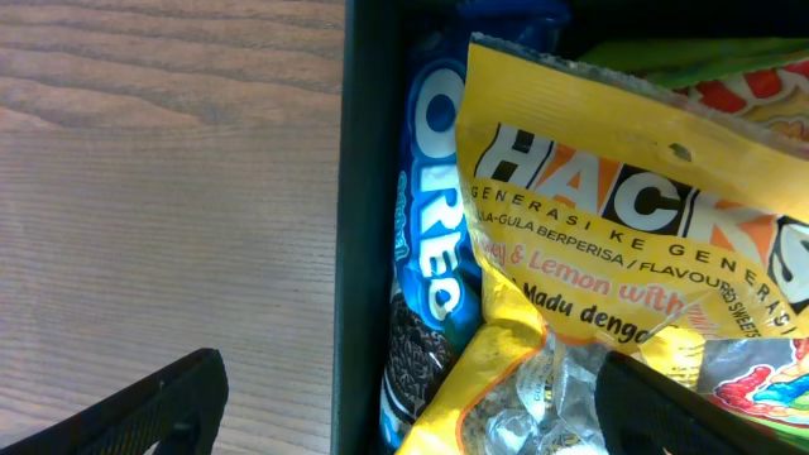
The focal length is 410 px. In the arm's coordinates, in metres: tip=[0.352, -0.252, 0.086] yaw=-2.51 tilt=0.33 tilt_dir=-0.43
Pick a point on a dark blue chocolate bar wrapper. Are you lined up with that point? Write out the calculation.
Dark blue chocolate bar wrapper: at (436, 320)
Going straight down, the gripper lands at: (426, 308)
Offset right in the image ≈ 0.003 m
Offset up in the image ≈ -0.004 m
Image right, in the arm's axes = (cos(yaw), sin(yaw)) = (cos(-2.51), sin(-2.51)) = (-0.807, -0.590)
Image up, in the arm's axes = (-sin(yaw), cos(yaw)) = (0.590, -0.807)
Move = offset right × image right + offset up × image up = 0.003 × (-0.807, -0.590) + (-0.004) × (0.590, -0.807) = (-0.005, 0.001) m
New position = tip + move = (0.352, -0.252) + (-0.005, 0.001) = (0.347, -0.251) m
Length of the move = √((-0.005)² + 0.001²) = 0.005 m
Lined up (within 0.02 m)? 0.005 < 0.02, so yes
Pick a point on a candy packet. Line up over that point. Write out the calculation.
Candy packet: at (630, 191)
Going straight down, the gripper lands at: (426, 308)
Offset right in the image ≈ 0.054 m
Offset up in the image ≈ 0.041 m
Image right, in the arm's axes = (cos(yaw), sin(yaw)) = (cos(-2.51), sin(-2.51)) = (-0.807, -0.590)
Image up, in the arm's axes = (-sin(yaw), cos(yaw)) = (0.590, -0.807)
Move = offset right × image right + offset up × image up = 0.054 × (-0.807, -0.590) + 0.041 × (0.590, -0.807) = (-0.019, -0.065) m
New position = tip + move = (0.352, -0.252) + (-0.019, -0.065) = (0.333, -0.317) m
Length of the move = √((-0.019)² + (-0.065)²) = 0.068 m
Lined up to begin with (within 0.02 m)? 0.068 ≥ 0.02, so no
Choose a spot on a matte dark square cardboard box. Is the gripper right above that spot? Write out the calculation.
Matte dark square cardboard box: at (608, 19)
Going straight down, the gripper lands at: (426, 308)
Offset right in the image ≈ 0.061 m
Offset up in the image ≈ 0.100 m
Image right, in the arm's axes = (cos(yaw), sin(yaw)) = (cos(-2.51), sin(-2.51)) = (-0.807, -0.590)
Image up, in the arm's axes = (-sin(yaw), cos(yaw)) = (0.590, -0.807)
Move = offset right × image right + offset up × image up = 0.061 × (-0.807, -0.590) + 0.100 × (0.590, -0.807) = (0.010, -0.117) m
New position = tip + move = (0.352, -0.252) + (0.010, -0.117) = (0.362, -0.369) m
Length of the move = √(0.010² + (-0.117)²) = 0.117 m
Lined up (within 0.02 m)? 0.117 ≥ 0.02, so no
